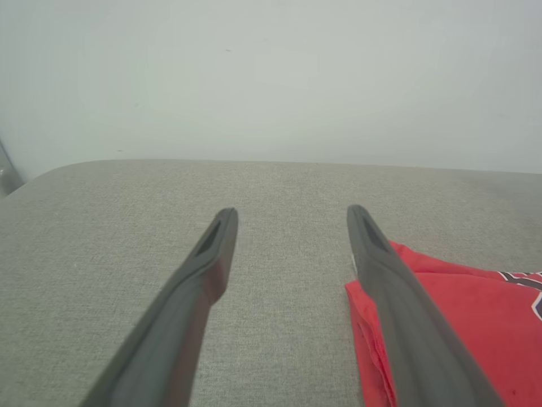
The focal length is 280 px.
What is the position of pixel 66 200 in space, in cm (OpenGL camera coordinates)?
(-27.5, 0.5, -40.2)

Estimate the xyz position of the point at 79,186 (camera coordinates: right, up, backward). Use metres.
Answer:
(-0.279, 0.025, -0.435)

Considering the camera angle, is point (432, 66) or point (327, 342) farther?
point (432, 66)

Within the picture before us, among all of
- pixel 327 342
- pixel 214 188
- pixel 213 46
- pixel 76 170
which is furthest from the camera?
pixel 213 46

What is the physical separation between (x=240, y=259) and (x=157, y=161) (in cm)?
30.8

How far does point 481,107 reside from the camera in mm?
589

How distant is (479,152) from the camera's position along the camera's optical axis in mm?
653

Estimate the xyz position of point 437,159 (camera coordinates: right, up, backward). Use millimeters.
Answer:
(432, 114, -669)

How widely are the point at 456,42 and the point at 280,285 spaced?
616 mm

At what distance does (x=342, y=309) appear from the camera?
242 mm

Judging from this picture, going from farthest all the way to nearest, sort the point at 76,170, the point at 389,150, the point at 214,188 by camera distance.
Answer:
1. the point at 389,150
2. the point at 76,170
3. the point at 214,188

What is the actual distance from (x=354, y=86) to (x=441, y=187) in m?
0.302

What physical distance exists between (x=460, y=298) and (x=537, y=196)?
34.3cm

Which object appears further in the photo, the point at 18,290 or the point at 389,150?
the point at 389,150

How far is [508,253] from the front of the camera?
28.6 centimetres

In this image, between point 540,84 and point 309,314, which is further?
point 540,84

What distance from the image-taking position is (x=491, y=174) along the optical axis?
46.2 cm

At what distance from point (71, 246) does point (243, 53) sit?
0.455 meters

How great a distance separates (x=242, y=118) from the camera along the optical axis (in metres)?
0.639

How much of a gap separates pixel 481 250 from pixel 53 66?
0.844 metres

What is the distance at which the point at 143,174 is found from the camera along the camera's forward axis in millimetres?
463

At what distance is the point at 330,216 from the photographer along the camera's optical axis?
1.139 feet

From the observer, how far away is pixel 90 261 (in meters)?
0.301
